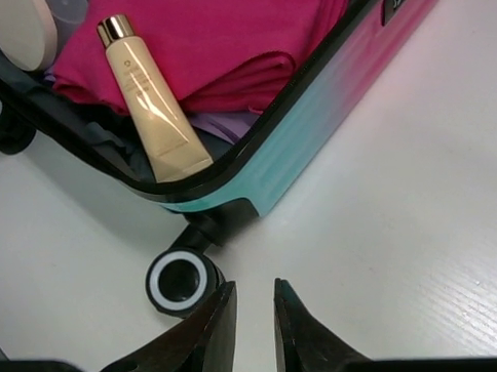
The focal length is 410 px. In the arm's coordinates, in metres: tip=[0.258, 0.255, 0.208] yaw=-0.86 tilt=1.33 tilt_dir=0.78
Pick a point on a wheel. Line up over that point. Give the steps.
Wheel: at (183, 277)
Going straight down, the gripper lands at: (322, 361)
Gap right in the picture ≈ -0.097 m
Gap up in the picture ≈ 0.059 m
Picture right, in the arm's axes = (cos(yaw), sin(yaw)) = (cos(-0.86), sin(-0.86)) = (0.652, -0.758)
Picture up, in the arm's axes = (-sin(yaw), cos(yaw)) = (0.758, 0.652)
Move = gap right * picture right + gap up * picture up = -0.097 * (0.652, -0.758) + 0.059 * (0.758, 0.652) = (-0.019, 0.112) m
Target = tip + move = (0.258, 0.255) + (-0.019, 0.112) = (0.239, 0.367) m
Length of the move = sqrt((-0.019)^2 + 0.112^2) = 0.114 m
Lined up already (within 0.02 m)? 0.114 >= 0.02, so no
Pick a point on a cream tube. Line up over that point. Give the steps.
Cream tube: at (177, 152)
Going straight down, the gripper lands at: (322, 361)
Gap right in the picture ≈ -0.105 m
Gap up in the picture ≈ 0.167 m
Picture right, in the arm's axes = (cos(yaw), sin(yaw)) = (cos(-0.86), sin(-0.86)) = (0.652, -0.758)
Picture up, in the arm's axes = (-sin(yaw), cos(yaw)) = (0.758, 0.652)
Move = gap right * picture right + gap up * picture up = -0.105 * (0.652, -0.758) + 0.167 * (0.758, 0.652) = (0.058, 0.188) m
Target = tip + move = (0.258, 0.255) + (0.058, 0.188) = (0.316, 0.443) m
Length of the move = sqrt(0.058^2 + 0.188^2) = 0.197 m
Lined up already (within 0.02 m)? 0.197 >= 0.02, so no
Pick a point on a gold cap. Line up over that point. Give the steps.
Gold cap: at (115, 28)
Going straight down, the gripper lands at: (322, 361)
Gap right in the picture ≈ -0.139 m
Gap up in the picture ≈ 0.253 m
Picture right, in the arm's axes = (cos(yaw), sin(yaw)) = (cos(-0.86), sin(-0.86)) = (0.652, -0.758)
Picture up, in the arm's axes = (-sin(yaw), cos(yaw)) = (0.758, 0.652)
Move = gap right * picture right + gap up * picture up = -0.139 * (0.652, -0.758) + 0.253 * (0.758, 0.652) = (0.101, 0.270) m
Target = tip + move = (0.258, 0.255) + (0.101, 0.270) = (0.359, 0.525) m
Length of the move = sqrt(0.101^2 + 0.270^2) = 0.288 m
Lined up already (within 0.02 m)? 0.288 >= 0.02, so no
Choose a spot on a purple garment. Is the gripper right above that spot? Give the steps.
Purple garment: at (229, 126)
Going straight down, the gripper lands at: (322, 361)
Gap right in the picture ≈ -0.067 m
Gap up in the picture ≈ 0.204 m
Picture right, in the arm's axes = (cos(yaw), sin(yaw)) = (cos(-0.86), sin(-0.86)) = (0.652, -0.758)
Picture up, in the arm's axes = (-sin(yaw), cos(yaw)) = (0.758, 0.652)
Move = gap right * picture right + gap up * picture up = -0.067 * (0.652, -0.758) + 0.204 * (0.758, 0.652) = (0.111, 0.184) m
Target = tip + move = (0.258, 0.255) + (0.111, 0.184) = (0.369, 0.439) m
Length of the move = sqrt(0.111^2 + 0.184^2) = 0.215 m
Lined up (within 0.02 m)? 0.215 >= 0.02, so no
